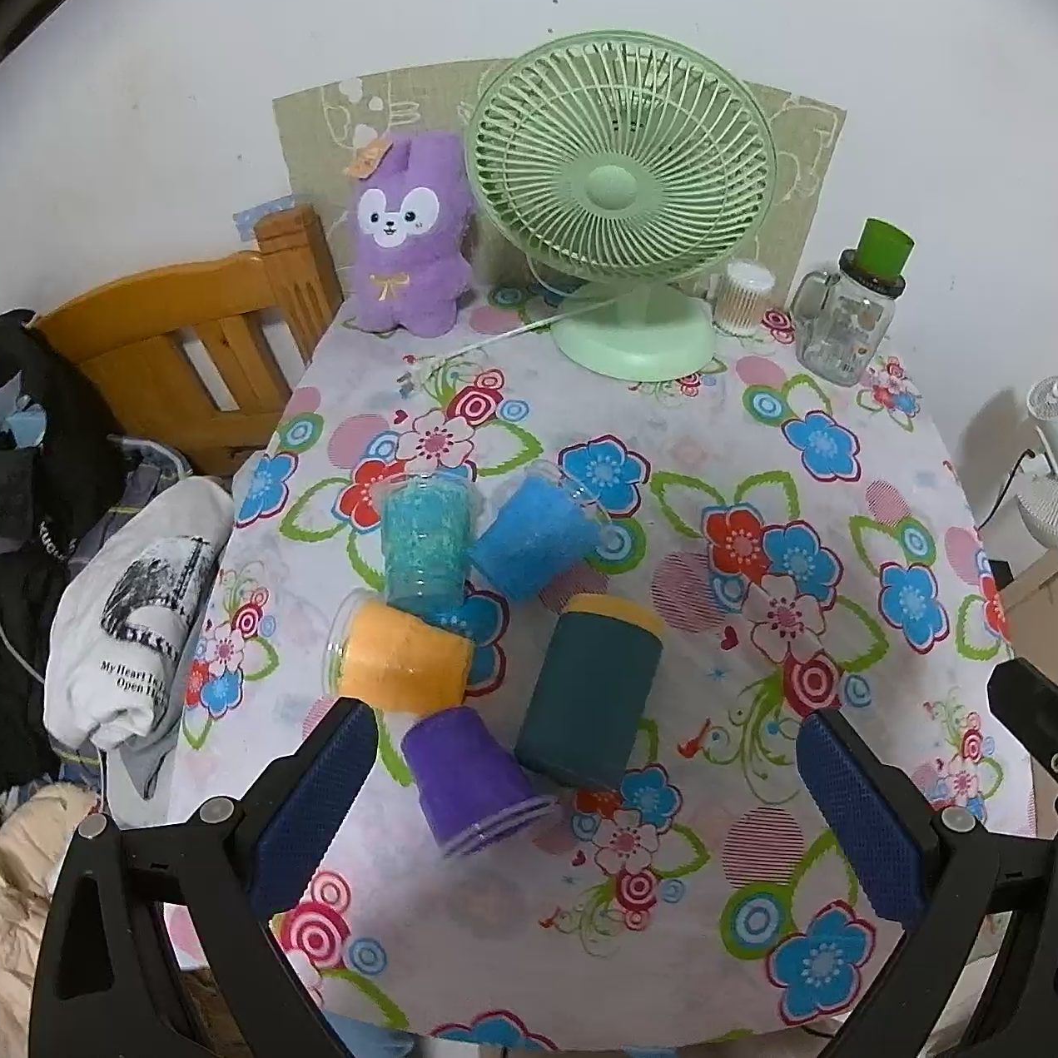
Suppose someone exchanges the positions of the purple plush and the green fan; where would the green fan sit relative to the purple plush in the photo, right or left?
Left
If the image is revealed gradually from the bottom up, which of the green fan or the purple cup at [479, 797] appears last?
The green fan
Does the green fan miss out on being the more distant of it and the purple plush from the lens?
Yes
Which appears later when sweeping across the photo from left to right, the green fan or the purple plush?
The green fan
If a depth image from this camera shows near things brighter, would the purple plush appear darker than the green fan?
Yes
